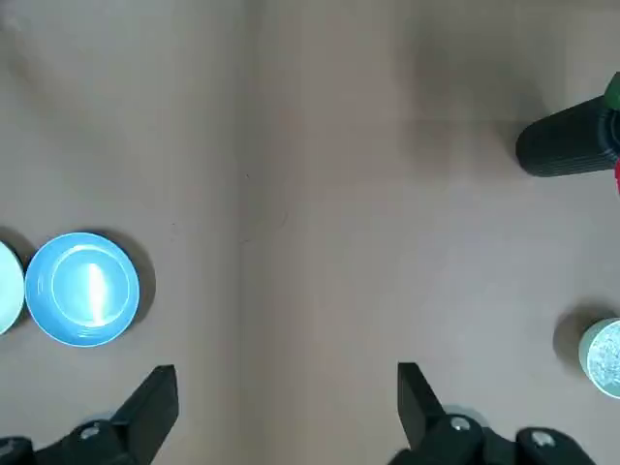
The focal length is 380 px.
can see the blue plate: true
